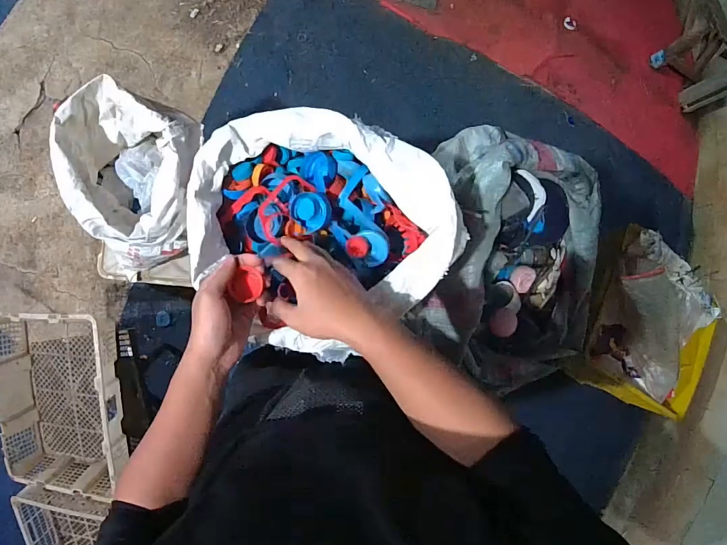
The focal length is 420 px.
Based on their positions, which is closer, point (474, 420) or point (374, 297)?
point (474, 420)

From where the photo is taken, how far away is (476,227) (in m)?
0.741

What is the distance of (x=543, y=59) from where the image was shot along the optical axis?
5.381 ft

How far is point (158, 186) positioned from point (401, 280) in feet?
1.472

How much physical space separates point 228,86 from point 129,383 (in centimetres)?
108.3

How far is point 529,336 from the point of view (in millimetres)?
851

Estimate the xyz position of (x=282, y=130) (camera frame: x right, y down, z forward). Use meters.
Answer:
(-0.111, -0.200, 0.554)

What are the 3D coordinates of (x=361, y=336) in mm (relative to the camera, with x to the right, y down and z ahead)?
(-1, 68, 442)

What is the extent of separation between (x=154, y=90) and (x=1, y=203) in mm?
796

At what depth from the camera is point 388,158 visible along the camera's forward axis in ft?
1.847

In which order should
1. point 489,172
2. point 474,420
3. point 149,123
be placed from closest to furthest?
point 474,420 < point 149,123 < point 489,172

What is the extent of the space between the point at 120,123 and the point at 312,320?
572mm

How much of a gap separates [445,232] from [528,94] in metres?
1.413

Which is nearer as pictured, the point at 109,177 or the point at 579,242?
the point at 109,177

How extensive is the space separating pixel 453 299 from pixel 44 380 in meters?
1.067

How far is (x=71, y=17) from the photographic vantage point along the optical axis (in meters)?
1.174

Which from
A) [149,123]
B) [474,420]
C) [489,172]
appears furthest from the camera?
[489,172]

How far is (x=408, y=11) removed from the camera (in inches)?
60.07

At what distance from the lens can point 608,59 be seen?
179.1 cm

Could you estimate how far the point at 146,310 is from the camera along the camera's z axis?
134.6 cm

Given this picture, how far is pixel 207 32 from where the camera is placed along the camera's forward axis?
1.326m

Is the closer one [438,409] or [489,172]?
[438,409]

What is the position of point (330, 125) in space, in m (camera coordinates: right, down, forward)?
(-0.044, -0.205, 0.556)
